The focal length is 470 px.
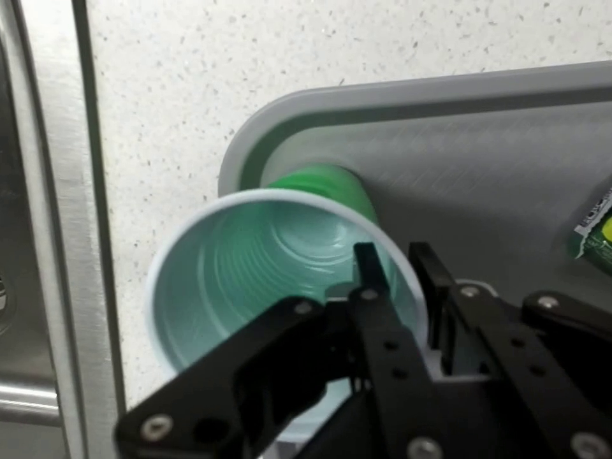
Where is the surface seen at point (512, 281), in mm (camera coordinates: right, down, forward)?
(120, 30, 271)

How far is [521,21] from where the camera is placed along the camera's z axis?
22.6 centimetres

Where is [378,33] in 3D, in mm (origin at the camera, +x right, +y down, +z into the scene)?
(36, -98, 233)

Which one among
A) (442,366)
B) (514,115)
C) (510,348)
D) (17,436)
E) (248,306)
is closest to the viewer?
(510,348)

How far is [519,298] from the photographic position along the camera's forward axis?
275 millimetres

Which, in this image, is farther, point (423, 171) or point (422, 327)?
point (423, 171)

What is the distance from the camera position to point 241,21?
23.7cm

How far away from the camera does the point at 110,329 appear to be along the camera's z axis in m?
0.305

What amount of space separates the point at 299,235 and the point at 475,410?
177mm

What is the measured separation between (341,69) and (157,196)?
0.127 meters

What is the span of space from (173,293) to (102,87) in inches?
5.81

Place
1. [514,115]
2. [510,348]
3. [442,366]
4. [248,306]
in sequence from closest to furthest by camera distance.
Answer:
[510,348], [442,366], [248,306], [514,115]

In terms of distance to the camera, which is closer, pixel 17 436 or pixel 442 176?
pixel 442 176

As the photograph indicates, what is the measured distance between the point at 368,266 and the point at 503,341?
0.055 m

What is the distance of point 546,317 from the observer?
4.57 inches

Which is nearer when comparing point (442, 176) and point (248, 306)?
point (248, 306)

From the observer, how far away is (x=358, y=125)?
246mm

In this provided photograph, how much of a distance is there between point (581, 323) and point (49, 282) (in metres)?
0.293

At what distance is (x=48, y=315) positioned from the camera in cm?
30.5

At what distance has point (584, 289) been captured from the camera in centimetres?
26.9

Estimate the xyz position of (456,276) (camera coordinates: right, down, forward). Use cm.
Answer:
(8.8, 2.7, 27.3)

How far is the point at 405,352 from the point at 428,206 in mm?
174

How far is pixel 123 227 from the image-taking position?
0.928ft
